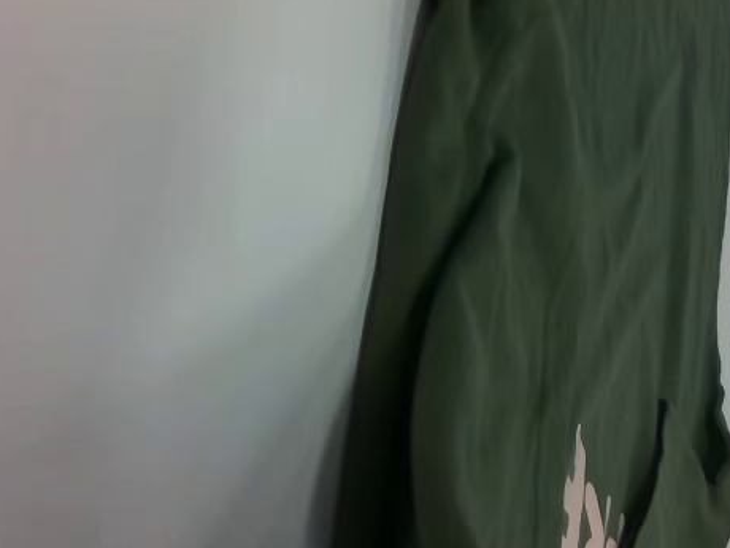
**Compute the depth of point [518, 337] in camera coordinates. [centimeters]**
29.9 centimeters.

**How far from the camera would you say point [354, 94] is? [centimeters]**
22.9 centimeters.

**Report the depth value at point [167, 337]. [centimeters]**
16.7 centimeters.

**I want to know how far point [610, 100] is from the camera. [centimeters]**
42.5 centimeters.

